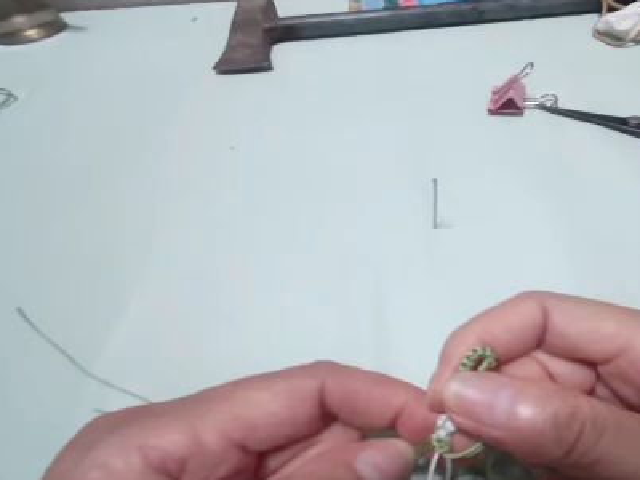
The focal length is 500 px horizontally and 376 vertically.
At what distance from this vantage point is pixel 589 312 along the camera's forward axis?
0.117m

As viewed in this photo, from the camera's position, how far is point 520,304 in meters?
0.125

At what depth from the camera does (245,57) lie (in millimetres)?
375

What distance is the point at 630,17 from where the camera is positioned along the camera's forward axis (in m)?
0.303

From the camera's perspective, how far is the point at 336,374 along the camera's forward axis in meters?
0.124

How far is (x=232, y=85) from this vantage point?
14.12 inches

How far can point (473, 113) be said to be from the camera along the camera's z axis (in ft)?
0.945

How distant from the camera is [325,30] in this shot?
0.388 metres

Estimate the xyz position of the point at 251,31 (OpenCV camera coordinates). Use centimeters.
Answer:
(-4.6, -20.8, 38.5)

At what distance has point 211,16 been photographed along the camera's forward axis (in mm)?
463
